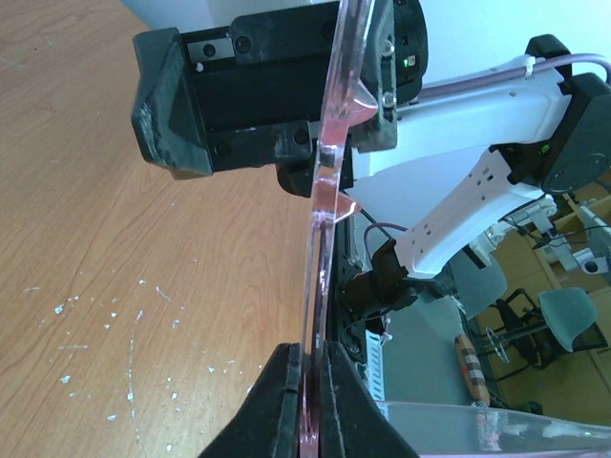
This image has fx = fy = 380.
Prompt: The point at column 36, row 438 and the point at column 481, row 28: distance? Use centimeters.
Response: About 75.4cm.

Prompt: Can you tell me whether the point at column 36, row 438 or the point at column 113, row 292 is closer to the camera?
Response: The point at column 36, row 438.

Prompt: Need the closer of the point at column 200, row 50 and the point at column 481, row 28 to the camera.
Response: The point at column 200, row 50.

